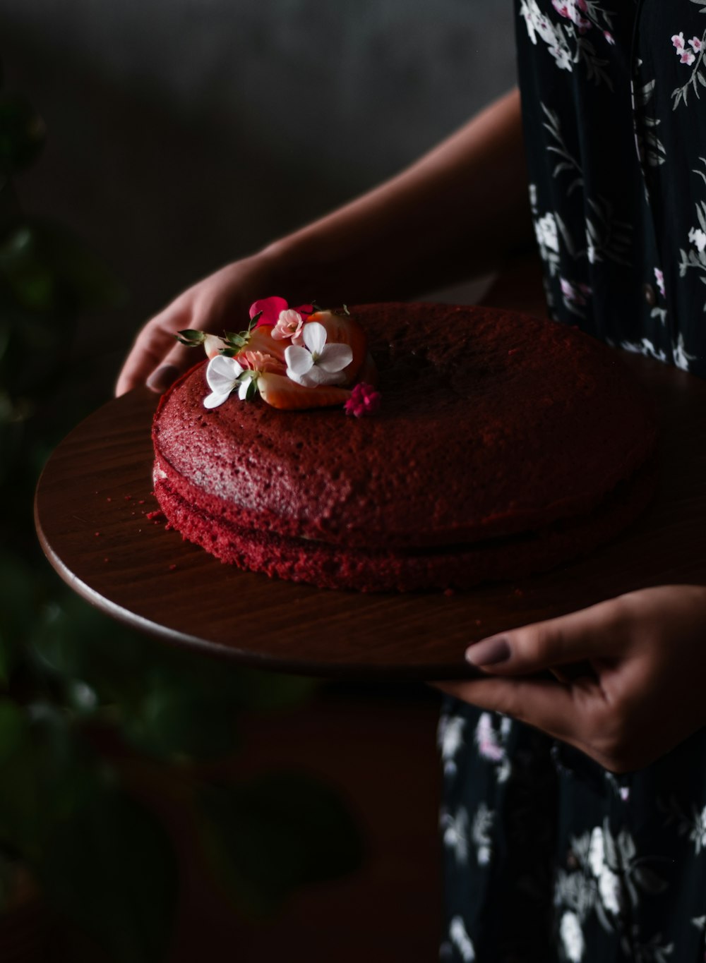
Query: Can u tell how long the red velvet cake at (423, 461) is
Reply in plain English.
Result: Roughly 21.3cm.
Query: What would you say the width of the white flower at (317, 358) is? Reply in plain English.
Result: Something like 2.8cm.
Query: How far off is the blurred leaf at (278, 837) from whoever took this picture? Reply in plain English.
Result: Around 91.1cm.
